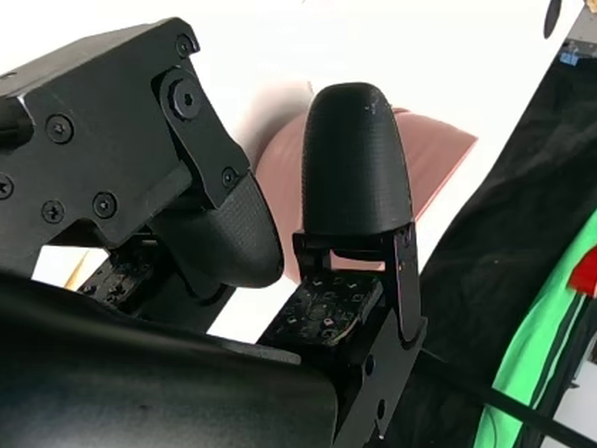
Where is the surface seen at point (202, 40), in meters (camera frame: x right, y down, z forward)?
(-0.045, -0.087, 0.274)

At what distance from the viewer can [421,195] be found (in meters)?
0.315

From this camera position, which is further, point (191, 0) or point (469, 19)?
point (469, 19)

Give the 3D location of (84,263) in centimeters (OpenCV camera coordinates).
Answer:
(-9.5, 1.8, 26.0)

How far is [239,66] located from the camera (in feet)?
0.979

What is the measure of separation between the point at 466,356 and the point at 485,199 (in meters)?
0.246

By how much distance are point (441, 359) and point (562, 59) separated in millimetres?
546

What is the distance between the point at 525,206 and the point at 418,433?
1.233 ft

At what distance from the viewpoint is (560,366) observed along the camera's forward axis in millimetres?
1022

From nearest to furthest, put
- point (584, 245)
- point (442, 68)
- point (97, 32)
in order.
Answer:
point (97, 32)
point (442, 68)
point (584, 245)

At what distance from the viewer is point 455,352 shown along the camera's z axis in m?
0.766

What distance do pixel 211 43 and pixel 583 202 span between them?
0.733m

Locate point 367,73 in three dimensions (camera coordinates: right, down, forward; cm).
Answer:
(4.9, -10.6, 39.6)

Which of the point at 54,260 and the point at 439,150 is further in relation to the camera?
the point at 439,150

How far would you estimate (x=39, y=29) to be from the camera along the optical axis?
0.212 m

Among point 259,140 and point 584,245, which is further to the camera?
point 584,245

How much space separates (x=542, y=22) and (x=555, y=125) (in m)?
0.303

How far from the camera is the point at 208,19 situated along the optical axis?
0.894 feet

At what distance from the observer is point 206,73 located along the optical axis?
0.929ft

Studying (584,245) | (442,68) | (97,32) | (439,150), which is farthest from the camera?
(584,245)

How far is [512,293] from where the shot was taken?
79.3 cm

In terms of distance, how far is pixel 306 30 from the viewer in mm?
332

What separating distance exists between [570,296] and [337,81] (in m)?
0.662
